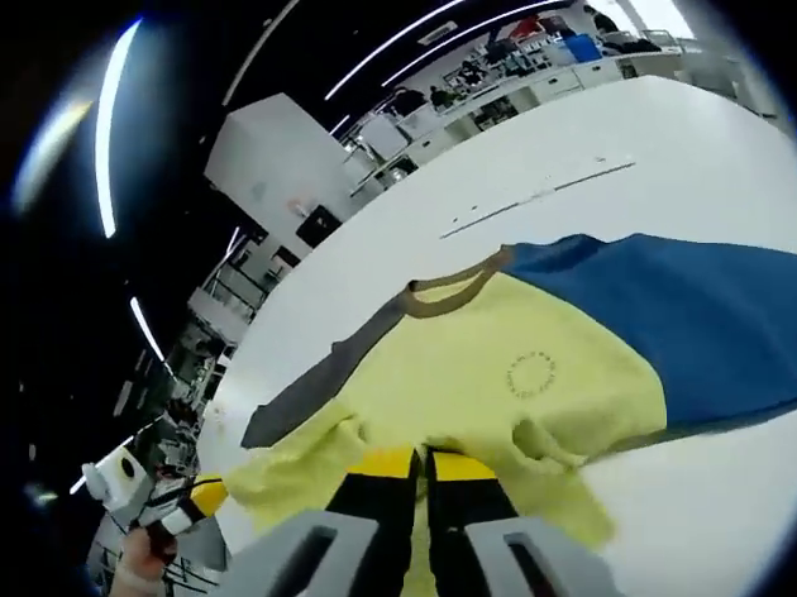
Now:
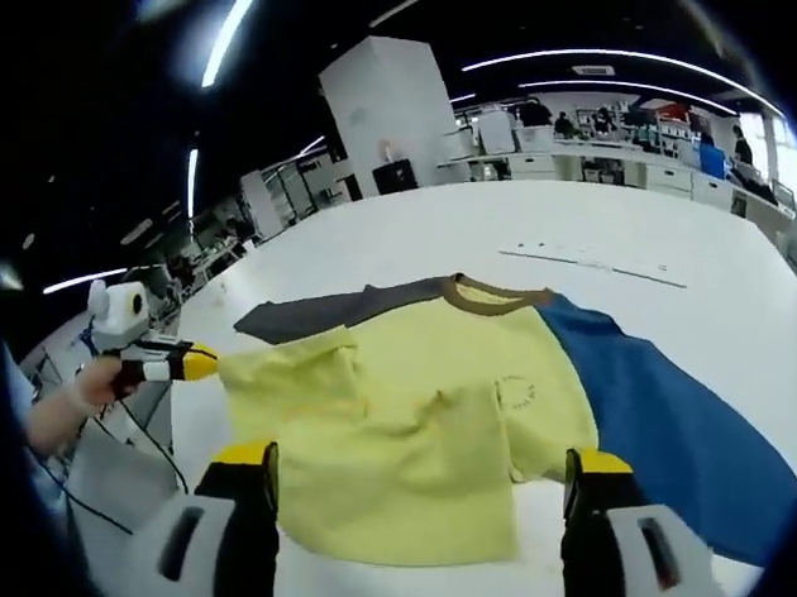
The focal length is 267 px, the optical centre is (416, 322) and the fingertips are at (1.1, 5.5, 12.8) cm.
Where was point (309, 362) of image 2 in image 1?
[313, 449]
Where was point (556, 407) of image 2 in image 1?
[584, 365]
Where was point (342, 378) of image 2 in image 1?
[352, 452]
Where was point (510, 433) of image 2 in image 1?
[548, 425]
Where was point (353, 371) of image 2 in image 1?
[360, 439]
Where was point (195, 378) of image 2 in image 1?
[214, 510]
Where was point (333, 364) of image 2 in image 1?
[337, 442]
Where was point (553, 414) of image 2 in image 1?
[586, 373]
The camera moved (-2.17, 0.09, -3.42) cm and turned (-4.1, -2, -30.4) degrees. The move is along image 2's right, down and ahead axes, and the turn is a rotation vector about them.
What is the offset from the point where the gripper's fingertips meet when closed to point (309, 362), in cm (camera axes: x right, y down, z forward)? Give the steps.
Match in image 1: (313, 449)
Lens distortion: too large to triangulate
Depth ≈ 25.1 cm
Right of the camera ≈ -10.8 cm
Down from the camera ≈ 4.0 cm
Offset = (right, down, depth) − fingertips = (-10.8, 4.0, 25.1) − (1.1, 5.5, 12.8) = (-11.9, -1.5, 12.3) cm
Would closing now pinch that exact spot? no
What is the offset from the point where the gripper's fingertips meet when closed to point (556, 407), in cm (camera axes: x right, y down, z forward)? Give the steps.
Match in image 1: (584, 365)
Lens distortion: too large to triangulate
Depth ≈ 16.4 cm
Right of the camera ≈ 9.8 cm
Down from the camera ≈ 6.1 cm
Offset = (right, down, depth) − fingertips = (9.8, 6.1, 16.4) − (1.1, 5.5, 12.8) = (8.7, 0.6, 3.6) cm
Would closing now pinch that exact spot? no
